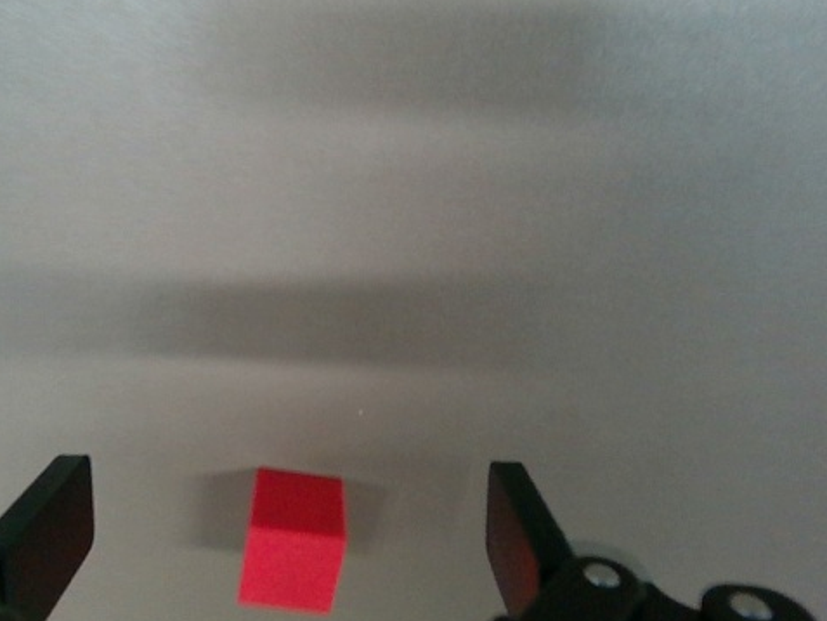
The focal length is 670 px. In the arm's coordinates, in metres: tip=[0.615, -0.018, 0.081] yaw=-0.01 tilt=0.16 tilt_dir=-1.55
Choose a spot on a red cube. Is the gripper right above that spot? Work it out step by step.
Red cube: pixel (295, 549)
Going straight down, the gripper lands at: (303, 361)
Error right in the picture ≈ -0.003 m
Error up in the picture ≈ -0.061 m
Picture right, in the arm's axes = (cos(yaw), sin(yaw)) = (cos(-0.01), sin(-0.01)) = (1.000, -0.010)
Picture up, in the arm's axes = (-sin(yaw), cos(yaw)) = (0.010, 1.000)
Move = error right × picture right + error up × picture up = -0.003 × (1.000, -0.010) + (-0.061) × (0.010, 1.000) = (-0.004, -0.061) m
Target = tip + move = (0.615, -0.018) + (-0.004, -0.061) = (0.611, -0.079) m
Distance to move = √((-0.004)² + (-0.061)²) = 0.061 m
Lined up (within 0.02 m)? 0.061 ≥ 0.02, so no
